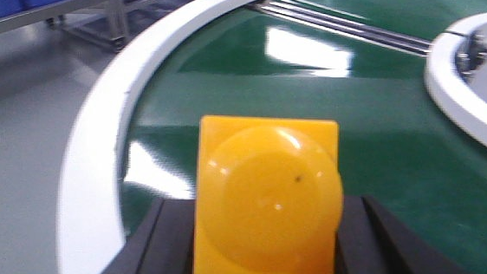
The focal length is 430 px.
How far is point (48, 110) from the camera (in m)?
2.156
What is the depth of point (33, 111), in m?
2.147
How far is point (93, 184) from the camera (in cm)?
49.0
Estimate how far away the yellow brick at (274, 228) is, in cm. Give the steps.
Real span ~ 3.2 cm
Opposite edges: (195, 225), (336, 232)
Span in pixels = sqrt((336 - 195)**2 + (232 - 225)**2) = 141 px
Distance = focal length * real span / span in pixels = 430 * 3.2 / 141 = 9.8 cm
